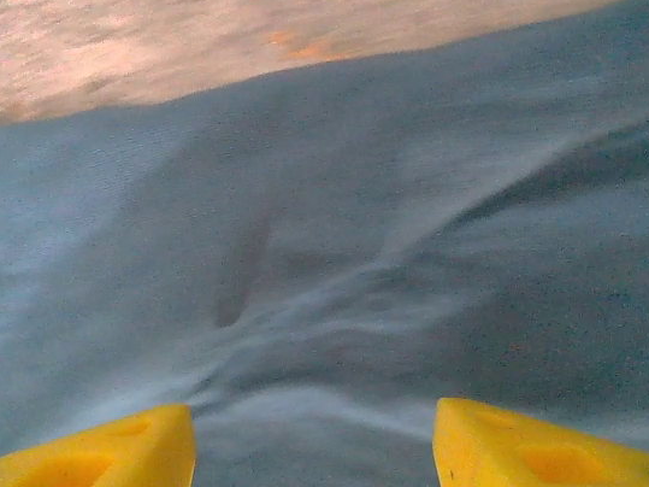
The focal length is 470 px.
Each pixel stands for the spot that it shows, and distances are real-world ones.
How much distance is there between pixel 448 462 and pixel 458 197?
0.054m

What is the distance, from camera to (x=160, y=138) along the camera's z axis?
0.120 metres

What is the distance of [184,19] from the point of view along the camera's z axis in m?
0.111

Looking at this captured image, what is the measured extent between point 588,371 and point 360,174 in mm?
67

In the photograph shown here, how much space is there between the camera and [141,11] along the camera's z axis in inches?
4.45

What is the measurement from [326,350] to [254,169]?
49mm

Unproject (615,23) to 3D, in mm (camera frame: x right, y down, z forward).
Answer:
(54, -41, 89)

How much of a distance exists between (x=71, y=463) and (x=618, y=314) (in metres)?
0.107

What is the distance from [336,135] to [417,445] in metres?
0.080

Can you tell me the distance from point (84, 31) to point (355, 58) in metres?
0.072

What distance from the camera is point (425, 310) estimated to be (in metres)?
0.112

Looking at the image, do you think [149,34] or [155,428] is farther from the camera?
[149,34]

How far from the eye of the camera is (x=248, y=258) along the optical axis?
0.121m

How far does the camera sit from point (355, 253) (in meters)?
0.113

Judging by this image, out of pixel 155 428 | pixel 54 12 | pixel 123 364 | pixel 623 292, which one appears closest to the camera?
pixel 155 428

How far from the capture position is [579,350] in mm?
104

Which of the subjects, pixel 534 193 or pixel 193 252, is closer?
pixel 534 193

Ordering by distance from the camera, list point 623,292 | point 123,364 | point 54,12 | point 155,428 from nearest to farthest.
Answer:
point 155,428, point 623,292, point 54,12, point 123,364

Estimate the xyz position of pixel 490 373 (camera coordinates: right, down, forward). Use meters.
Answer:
(0.039, 0.030, 0.111)

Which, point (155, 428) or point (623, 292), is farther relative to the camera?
point (623, 292)

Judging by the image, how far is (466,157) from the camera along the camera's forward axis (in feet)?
0.332

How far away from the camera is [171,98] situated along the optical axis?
11.6cm

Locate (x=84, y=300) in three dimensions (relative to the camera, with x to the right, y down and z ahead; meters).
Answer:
(-0.073, 0.017, 0.140)
